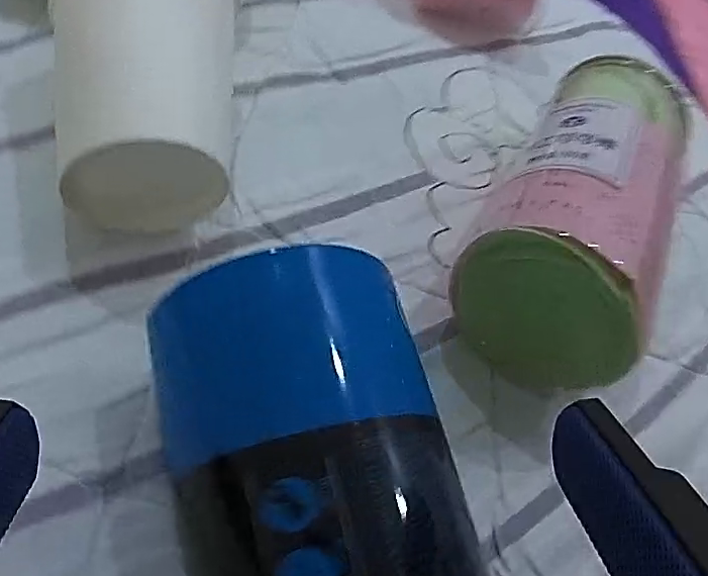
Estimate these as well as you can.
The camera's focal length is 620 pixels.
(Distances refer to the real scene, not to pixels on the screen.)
line length point (74, 375) to point (44, 174): 77 mm
distance between point (129, 107) and point (72, 542): 117 mm
point (129, 107) depth: 156 mm
